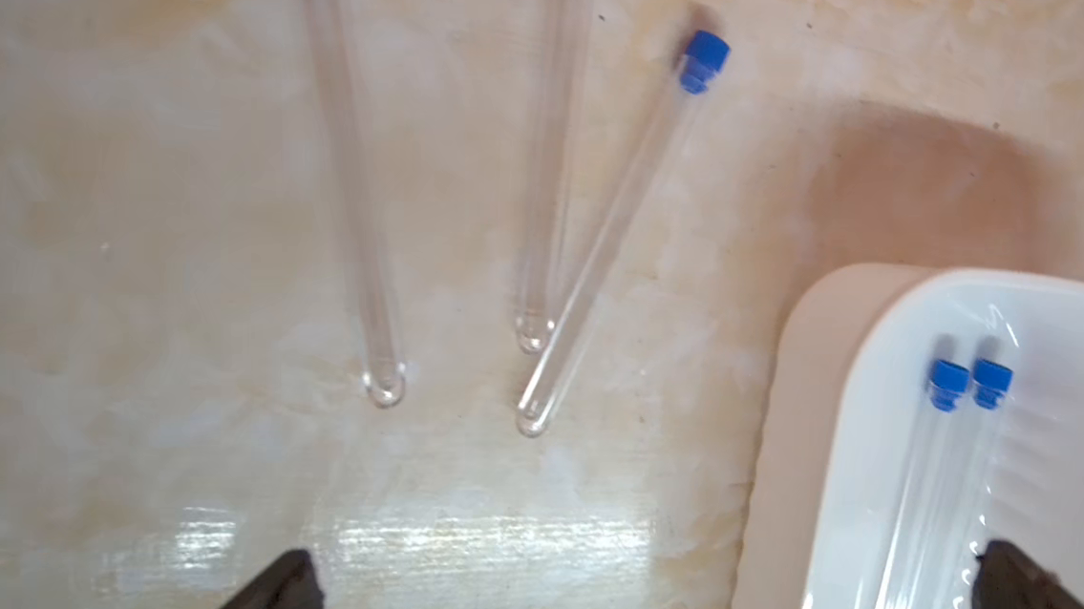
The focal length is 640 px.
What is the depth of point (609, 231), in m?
0.254
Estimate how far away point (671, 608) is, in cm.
28.7
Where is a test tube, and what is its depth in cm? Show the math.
Location: (702, 59)
Edge pixels: (522, 432), (713, 35)
Size in the image = sqrt((713 - 522)**2 + (432 - 35)**2) = 441 px
Physical size ~ 16.3 cm
Depth = focal length * physical size / size in the image = 640 * 16.3 / 441 = 23.7 cm
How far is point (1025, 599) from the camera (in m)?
0.084
